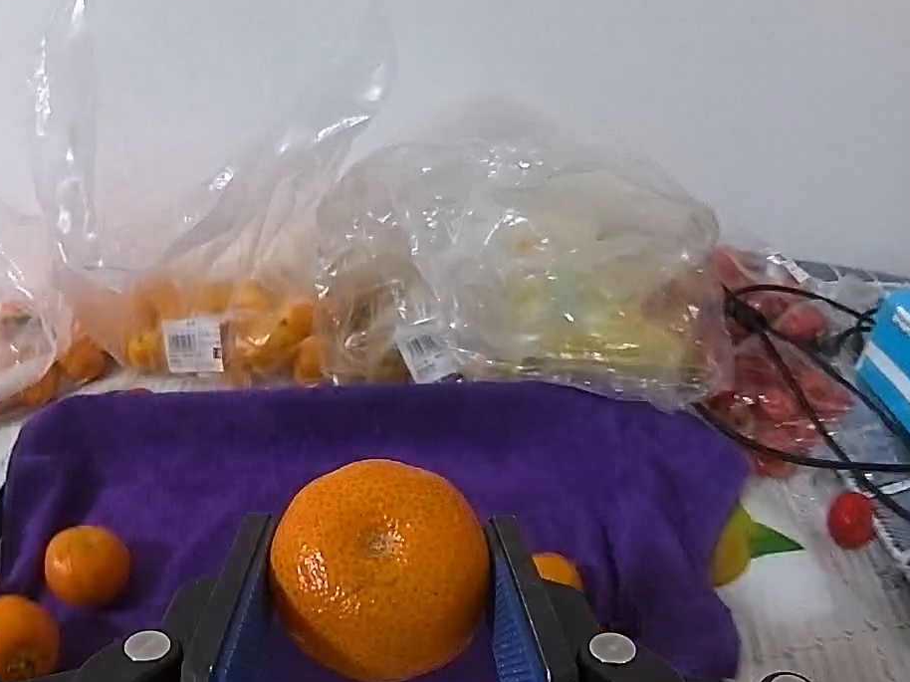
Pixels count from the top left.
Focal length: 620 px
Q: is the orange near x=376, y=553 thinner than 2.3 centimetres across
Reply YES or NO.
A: NO
